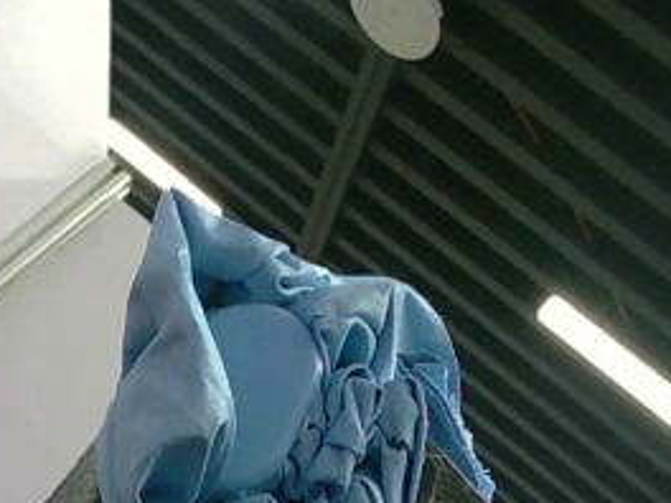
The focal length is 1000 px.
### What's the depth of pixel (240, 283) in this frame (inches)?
about 4.4 inches

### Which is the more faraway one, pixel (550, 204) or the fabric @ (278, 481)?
pixel (550, 204)

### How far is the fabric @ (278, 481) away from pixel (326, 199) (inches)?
about 97.9 inches

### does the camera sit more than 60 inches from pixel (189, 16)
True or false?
true

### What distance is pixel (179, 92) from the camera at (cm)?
about 268.4 centimetres

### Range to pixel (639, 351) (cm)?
about 234.1 centimetres

